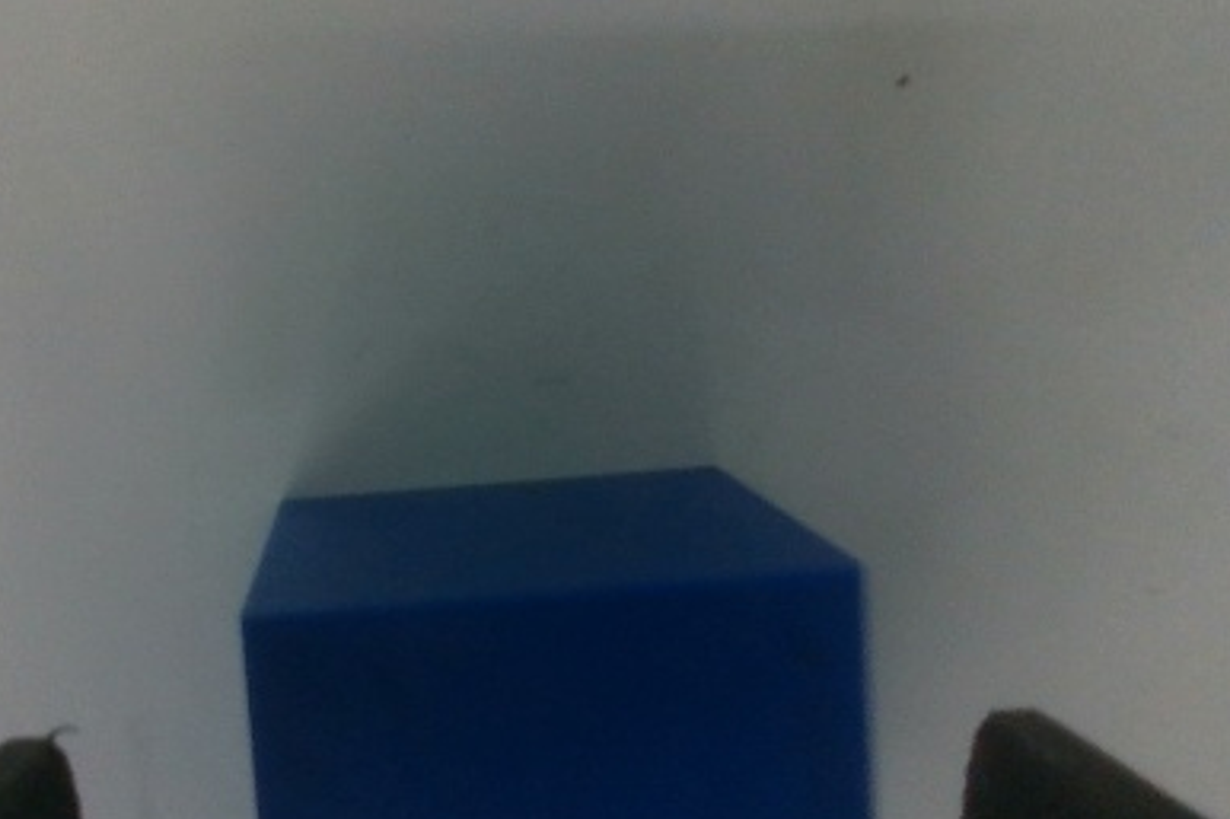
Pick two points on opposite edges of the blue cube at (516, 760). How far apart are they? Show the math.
Physical span ~ 5.5 cm
Edge pixels: (257, 770), (869, 748)
Apparent span = sqrt((869 - 257)**2 + (770 - 748)**2) = 612 px
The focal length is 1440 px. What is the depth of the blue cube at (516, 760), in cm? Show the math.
Distance from the camera = focal length * physical span / apparent span = 1440 * 5.5 / 612 = 12.9 cm
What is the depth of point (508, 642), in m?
0.12
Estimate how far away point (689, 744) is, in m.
0.13
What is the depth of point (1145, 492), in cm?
17.4
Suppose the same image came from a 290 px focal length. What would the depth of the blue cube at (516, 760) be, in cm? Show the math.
Distance from the camera = focal length * physical span / apparent span = 290 * 5.5 / 612 = 2.6 cm
